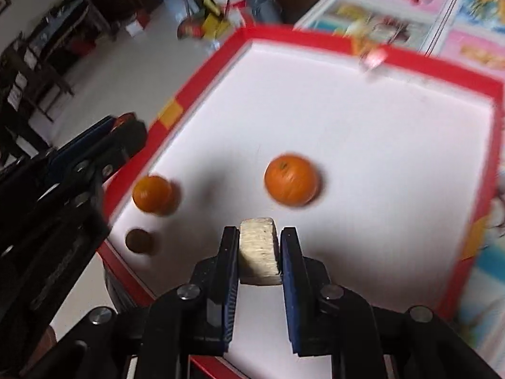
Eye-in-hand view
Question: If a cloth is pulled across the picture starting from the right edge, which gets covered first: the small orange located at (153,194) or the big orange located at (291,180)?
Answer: the big orange

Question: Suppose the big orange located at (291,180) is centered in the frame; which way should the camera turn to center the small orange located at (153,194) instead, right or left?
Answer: left

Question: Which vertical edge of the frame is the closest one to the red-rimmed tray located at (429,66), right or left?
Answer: right

